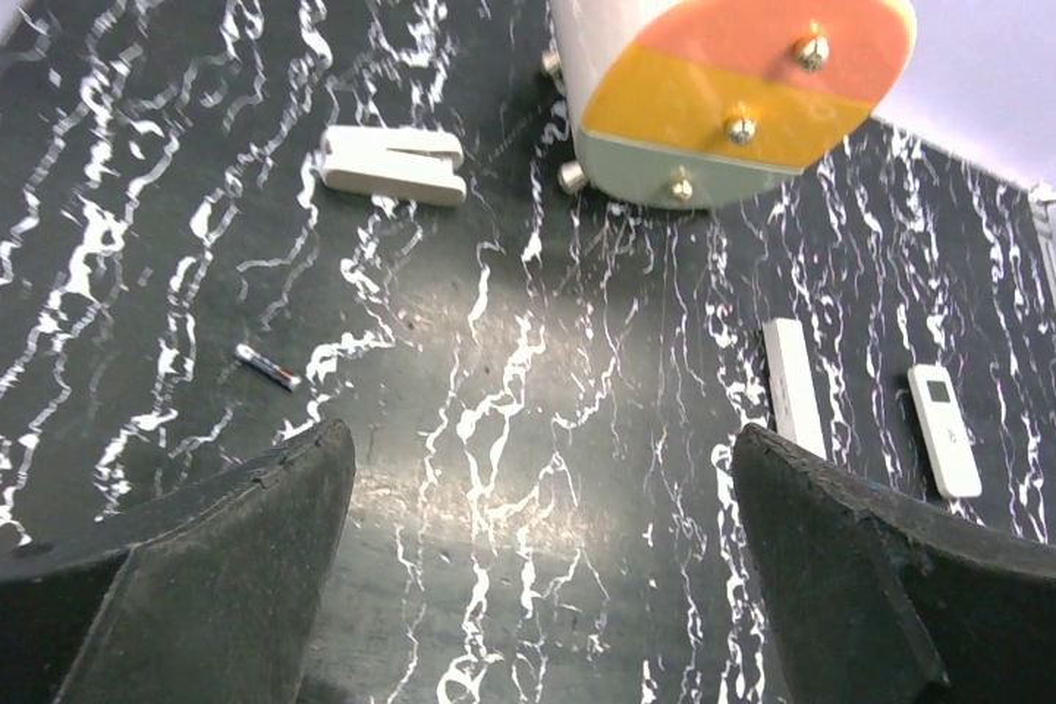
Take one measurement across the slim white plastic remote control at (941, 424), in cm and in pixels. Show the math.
True span ≈ 13.2 cm
Edges: (925, 366), (962, 497)
Span in the image = √((962 - 925)² + (497 - 366)²) = 136 px
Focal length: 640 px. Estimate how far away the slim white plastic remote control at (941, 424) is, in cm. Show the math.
Depth = focal length · true span / span in the image = 640 · 13.2 / 136 = 62.1 cm
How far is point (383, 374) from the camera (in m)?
0.438
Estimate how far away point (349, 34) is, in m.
0.525
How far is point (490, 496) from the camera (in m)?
0.439
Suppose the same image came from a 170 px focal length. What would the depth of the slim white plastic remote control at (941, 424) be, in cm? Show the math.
Depth = focal length · true span / span in the image = 170 · 13.2 / 136 = 16.5 cm
